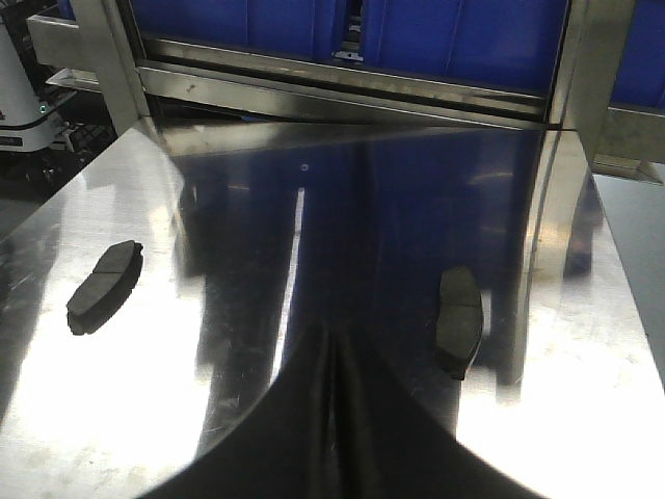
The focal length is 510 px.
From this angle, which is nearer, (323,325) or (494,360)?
(494,360)

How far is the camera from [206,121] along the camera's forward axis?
0.74 m

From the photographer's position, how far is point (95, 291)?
17.76 inches

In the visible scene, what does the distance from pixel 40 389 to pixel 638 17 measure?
75.7 cm

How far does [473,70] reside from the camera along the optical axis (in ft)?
2.40

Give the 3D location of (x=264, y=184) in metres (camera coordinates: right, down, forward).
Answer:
(-0.079, -0.056, 0.601)

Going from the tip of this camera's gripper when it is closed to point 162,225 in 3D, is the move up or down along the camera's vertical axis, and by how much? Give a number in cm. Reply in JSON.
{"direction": "up", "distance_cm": 3.8}

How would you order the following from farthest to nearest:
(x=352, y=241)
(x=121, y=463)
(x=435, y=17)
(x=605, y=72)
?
(x=435, y=17) → (x=605, y=72) → (x=352, y=241) → (x=121, y=463)

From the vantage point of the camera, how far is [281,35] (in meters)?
0.76

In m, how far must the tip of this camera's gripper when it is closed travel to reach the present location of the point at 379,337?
0.30

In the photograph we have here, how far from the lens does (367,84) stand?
0.72 meters

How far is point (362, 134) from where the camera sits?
68.7 centimetres

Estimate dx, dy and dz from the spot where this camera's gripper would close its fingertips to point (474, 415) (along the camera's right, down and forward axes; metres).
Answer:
(0.096, 0.095, 0.231)

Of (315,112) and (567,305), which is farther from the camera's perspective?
(315,112)

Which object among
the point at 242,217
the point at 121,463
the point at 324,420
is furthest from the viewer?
the point at 242,217

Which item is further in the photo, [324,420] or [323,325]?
[323,325]

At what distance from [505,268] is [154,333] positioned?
1.016ft

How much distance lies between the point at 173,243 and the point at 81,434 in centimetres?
20.8

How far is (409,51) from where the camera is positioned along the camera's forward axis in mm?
736

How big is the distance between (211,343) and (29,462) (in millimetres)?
140

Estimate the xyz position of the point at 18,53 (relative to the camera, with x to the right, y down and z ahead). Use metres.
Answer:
(-1.035, -0.590, 1.706)

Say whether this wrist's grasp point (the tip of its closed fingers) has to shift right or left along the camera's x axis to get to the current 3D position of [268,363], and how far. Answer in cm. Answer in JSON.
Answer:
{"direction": "left", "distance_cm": 4.9}

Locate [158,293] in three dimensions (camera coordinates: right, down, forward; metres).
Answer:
(-0.156, 0.055, 0.463)

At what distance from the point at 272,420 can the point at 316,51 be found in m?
0.75

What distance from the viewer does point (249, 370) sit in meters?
0.39

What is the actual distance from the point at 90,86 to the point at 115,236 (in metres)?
0.41

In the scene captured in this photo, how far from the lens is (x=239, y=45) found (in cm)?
78.0
